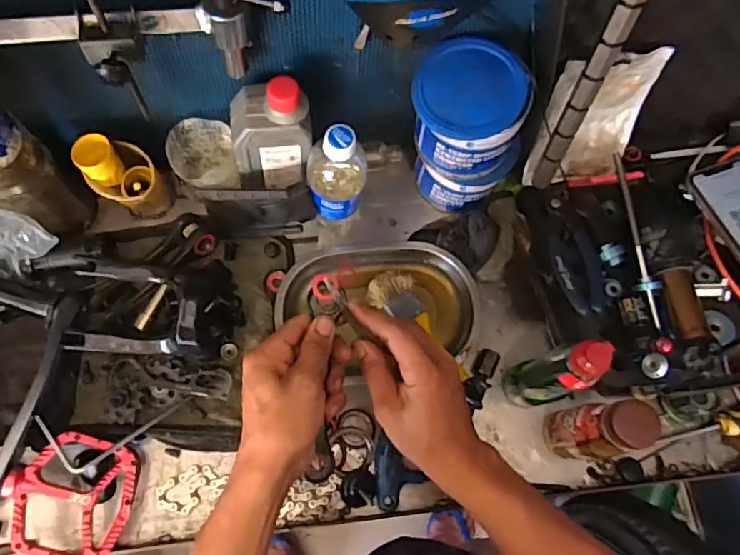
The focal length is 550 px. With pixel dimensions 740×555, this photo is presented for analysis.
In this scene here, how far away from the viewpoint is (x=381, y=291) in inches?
24.15

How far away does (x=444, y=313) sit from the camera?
631 millimetres

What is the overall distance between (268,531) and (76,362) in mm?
316

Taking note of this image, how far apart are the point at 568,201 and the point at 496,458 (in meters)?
0.317

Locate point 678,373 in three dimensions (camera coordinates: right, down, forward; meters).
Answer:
(0.292, 0.091, 0.538)

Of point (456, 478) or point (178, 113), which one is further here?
point (178, 113)

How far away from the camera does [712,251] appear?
61.2 cm

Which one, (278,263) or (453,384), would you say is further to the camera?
(278,263)

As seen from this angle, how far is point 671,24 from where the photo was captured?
50.8cm

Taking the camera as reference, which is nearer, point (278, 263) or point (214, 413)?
point (214, 413)

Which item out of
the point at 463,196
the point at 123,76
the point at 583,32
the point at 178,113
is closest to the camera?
the point at 123,76

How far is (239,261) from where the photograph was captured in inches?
24.95

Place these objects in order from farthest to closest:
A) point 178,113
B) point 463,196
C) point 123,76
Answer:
1. point 463,196
2. point 178,113
3. point 123,76

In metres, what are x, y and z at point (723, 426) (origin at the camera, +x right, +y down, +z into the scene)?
(0.372, 0.157, 0.601)

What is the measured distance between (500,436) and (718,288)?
0.270m

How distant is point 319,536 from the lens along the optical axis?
4.363ft

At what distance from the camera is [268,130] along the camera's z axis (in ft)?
1.709

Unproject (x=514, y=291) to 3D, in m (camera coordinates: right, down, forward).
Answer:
(0.165, 0.016, 0.640)

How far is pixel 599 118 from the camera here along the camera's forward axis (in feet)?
1.944

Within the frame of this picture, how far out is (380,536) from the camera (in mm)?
1282

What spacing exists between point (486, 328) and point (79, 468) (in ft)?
1.478

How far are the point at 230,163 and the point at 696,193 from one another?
504mm

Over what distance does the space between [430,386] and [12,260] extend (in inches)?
18.23
